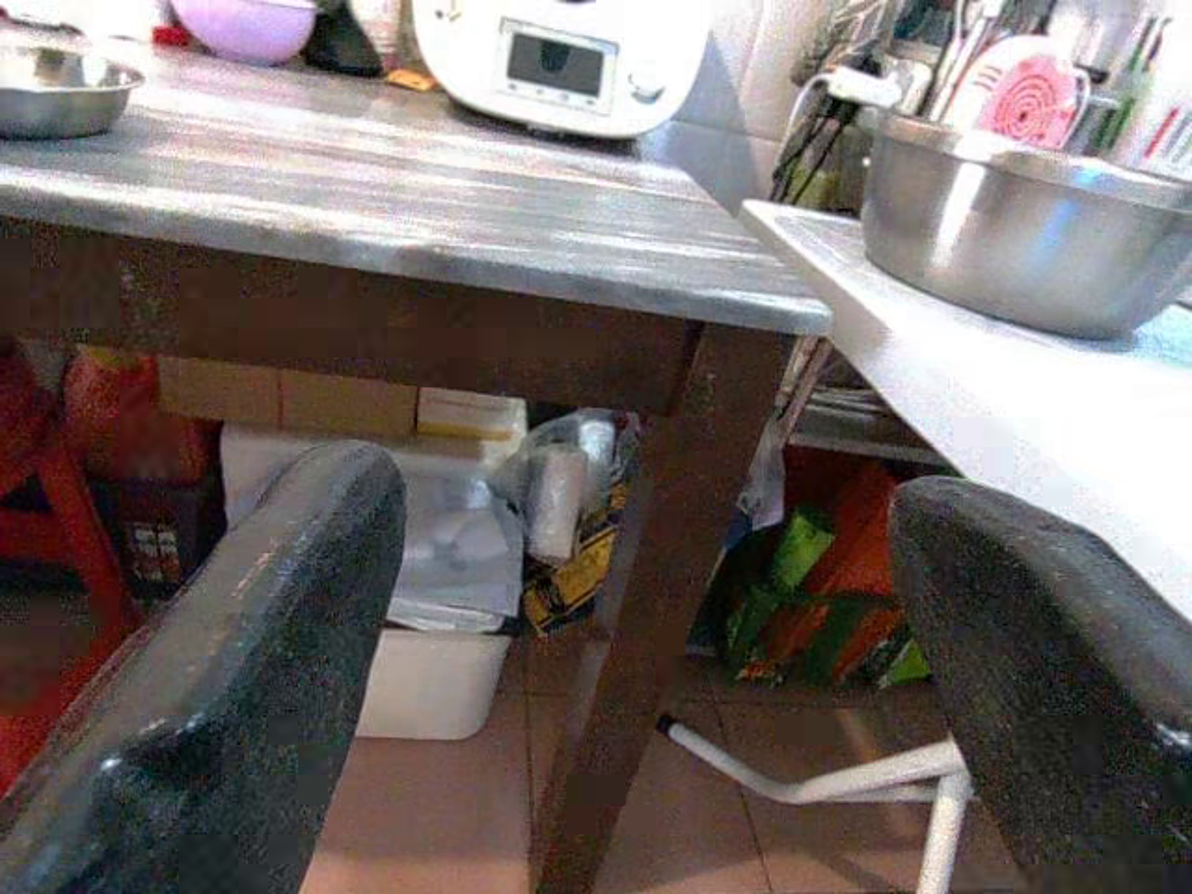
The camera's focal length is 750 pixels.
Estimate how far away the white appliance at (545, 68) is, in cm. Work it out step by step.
True size ≈ 25.6 cm
Endpoints: (429, 68), (697, 68)
Size in pixels = 697 − 429 = 268 px
Depth = focal length × true size / size in pixels = 750 × 25.6 / 268 = 71.6 cm
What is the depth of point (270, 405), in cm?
91.8
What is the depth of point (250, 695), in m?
0.059
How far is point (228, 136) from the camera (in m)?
0.482
